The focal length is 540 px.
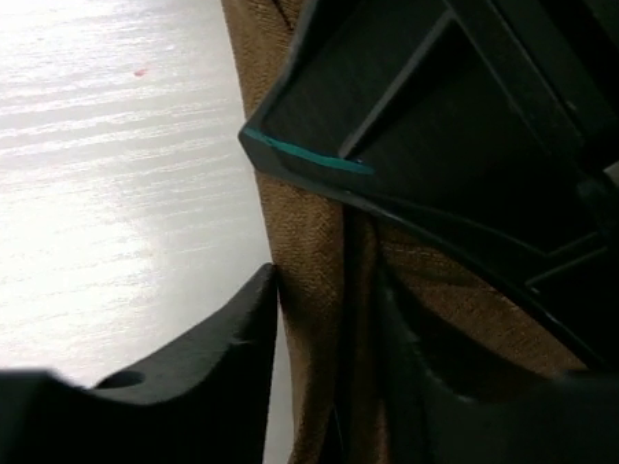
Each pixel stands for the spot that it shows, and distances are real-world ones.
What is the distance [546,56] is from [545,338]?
132mm

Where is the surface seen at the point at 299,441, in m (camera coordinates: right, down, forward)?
(-0.002, 0.055, 0.144)

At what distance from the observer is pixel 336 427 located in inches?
5.87

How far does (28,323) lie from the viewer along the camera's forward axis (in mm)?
150

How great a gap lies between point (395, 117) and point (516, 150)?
25 millimetres

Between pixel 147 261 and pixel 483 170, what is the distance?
0.331ft

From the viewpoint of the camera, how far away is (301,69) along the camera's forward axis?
11.3cm

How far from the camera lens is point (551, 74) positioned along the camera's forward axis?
0.059m

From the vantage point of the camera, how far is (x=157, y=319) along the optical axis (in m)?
0.156

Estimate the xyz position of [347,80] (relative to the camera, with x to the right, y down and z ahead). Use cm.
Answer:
(0.8, -3.0, 10.4)

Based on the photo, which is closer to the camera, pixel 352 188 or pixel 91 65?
pixel 352 188

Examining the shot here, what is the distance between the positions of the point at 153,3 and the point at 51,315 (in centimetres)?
8.9

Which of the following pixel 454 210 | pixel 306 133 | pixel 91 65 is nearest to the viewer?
pixel 454 210

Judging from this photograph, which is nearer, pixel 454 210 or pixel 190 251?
pixel 454 210

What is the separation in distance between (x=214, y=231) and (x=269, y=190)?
0.082ft

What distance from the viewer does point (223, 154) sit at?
0.497ft

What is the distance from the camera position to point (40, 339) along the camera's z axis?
0.151m

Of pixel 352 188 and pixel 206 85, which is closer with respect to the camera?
pixel 352 188

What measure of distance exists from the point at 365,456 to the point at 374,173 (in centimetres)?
8.5

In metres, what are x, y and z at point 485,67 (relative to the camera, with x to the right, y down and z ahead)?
(0.027, -0.025, 0.080)

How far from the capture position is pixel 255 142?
0.133 meters

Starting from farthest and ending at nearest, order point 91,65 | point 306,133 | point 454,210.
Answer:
point 91,65 → point 306,133 → point 454,210

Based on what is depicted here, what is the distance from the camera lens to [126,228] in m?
0.150
